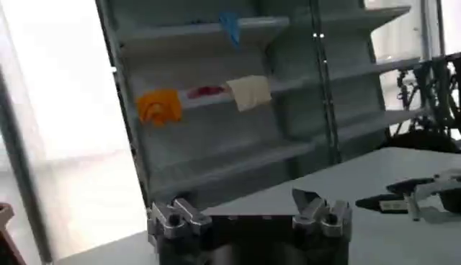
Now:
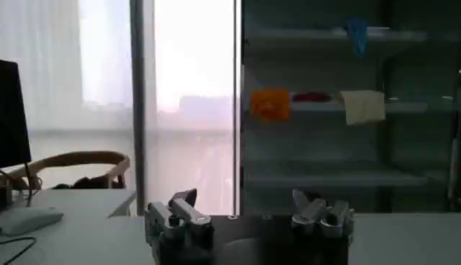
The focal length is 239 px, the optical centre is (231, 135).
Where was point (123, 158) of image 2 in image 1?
[2, 208]
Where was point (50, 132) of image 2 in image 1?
out of view
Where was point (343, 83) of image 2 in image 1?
[235, 72]
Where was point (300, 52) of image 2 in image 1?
[184, 48]
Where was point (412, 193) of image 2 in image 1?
[312, 157]
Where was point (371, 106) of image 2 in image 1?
[256, 89]
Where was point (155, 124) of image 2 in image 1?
[41, 156]
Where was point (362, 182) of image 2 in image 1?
[265, 161]
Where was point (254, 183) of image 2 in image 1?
[163, 192]
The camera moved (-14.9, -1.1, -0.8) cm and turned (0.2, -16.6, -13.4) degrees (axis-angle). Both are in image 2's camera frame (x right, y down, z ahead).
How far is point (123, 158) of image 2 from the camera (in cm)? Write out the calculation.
Same point in image 1: (2, 208)
Lens distortion: small
With the camera's turn undone = (2, 208) rotated by (-0.2, 16.6, 13.4) degrees = (100, 157)
Shift in x = 100 - 123 = -23 px
Pixels from centre = 100 - 231 = -131 px
Depth = (focal length * move right - pixels from centre * move ahead) / shift = (239 * (-14.9) - (-131) * (-0.8)) / (-23) = (-3561.1 - 104.8) / (-23) = -3665.9 / (-23) = 159.4 cm
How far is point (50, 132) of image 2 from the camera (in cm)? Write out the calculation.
Same point in image 1: out of view, so can't triangulate
Depth ~ 171.9 cm
